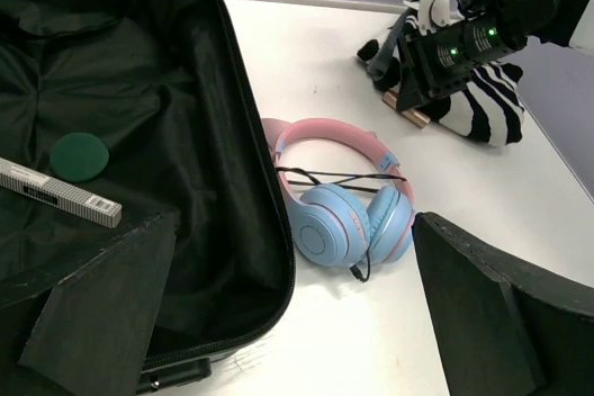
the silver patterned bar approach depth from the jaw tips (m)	0.140
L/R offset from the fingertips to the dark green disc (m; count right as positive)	-0.212
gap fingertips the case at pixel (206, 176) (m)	0.289
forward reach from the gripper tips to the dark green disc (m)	0.188
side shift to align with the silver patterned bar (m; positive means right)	-0.216
